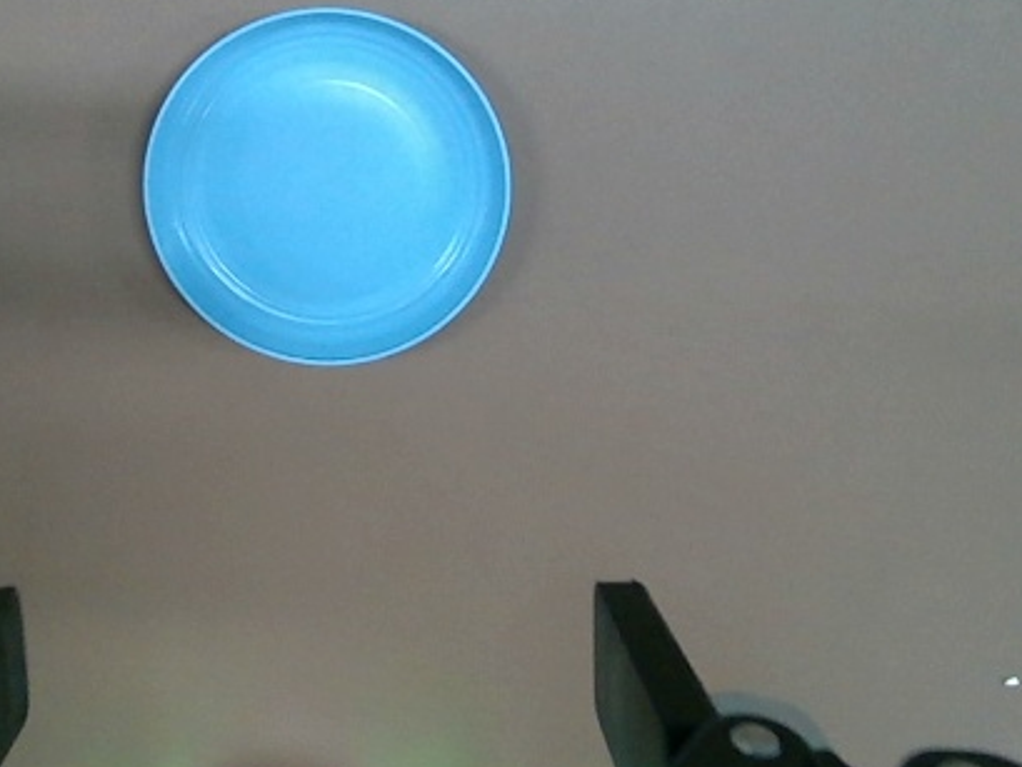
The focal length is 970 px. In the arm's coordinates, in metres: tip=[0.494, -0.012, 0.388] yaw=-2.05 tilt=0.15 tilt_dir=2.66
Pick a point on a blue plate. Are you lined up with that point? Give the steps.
Blue plate: at (328, 156)
Where the gripper would land: (347, 173)
Offset right in the picture ≈ -0.010 m
Offset up in the picture ≈ 0.010 m
Picture right, in the arm's axes = (cos(yaw), sin(yaw)) = (cos(-2.05), sin(-2.05)) = (-0.461, -0.887)
Picture up, in the arm's axes = (-sin(yaw), cos(yaw)) = (0.887, -0.461)
Move = offset right × picture right + offset up × picture up = -0.010 × (-0.461, -0.887) + 0.010 × (0.887, -0.461) = (0.013, 0.004) m
Goal = tip + move = (0.494, -0.012) + (0.013, 0.004) = (0.507, -0.008) m
Length of the move = √(0.013² + 0.004²) = 0.014 m
Lined up (within 0.02 m)? 0.014 < 0.02, so yes
